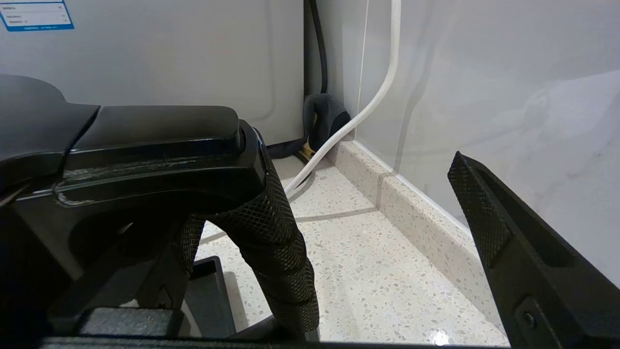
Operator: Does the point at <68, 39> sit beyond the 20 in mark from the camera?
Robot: nope
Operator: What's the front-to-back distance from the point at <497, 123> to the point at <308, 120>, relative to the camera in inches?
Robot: approx. 7.7 in
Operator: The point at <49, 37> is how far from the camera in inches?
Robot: approx. 9.9 in
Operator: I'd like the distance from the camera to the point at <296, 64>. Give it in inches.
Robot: approx. 14.7 in
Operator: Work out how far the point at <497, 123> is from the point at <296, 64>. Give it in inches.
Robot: approx. 9.5 in
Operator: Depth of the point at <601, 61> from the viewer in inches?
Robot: approx. 6.0 in
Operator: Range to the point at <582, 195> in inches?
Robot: approx. 6.8 in
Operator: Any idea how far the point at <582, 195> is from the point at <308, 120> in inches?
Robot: approx. 11.5 in
